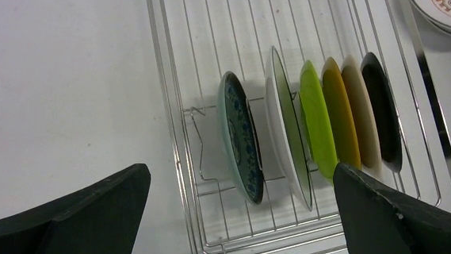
Q1. If you stood behind the camera looking the way it points, which hand would be on the side of the tan plate near column 363, row 115: left or right?
A1. right

Q2. Does moving the dark plate near column 375, row 79 to the image centre require decreasing its x-coordinate?
A2. yes

Q3. Sliding the dark plate near column 375, row 79 straight sideways out of the frame, which way is the longer trip, left or right?
A3. left

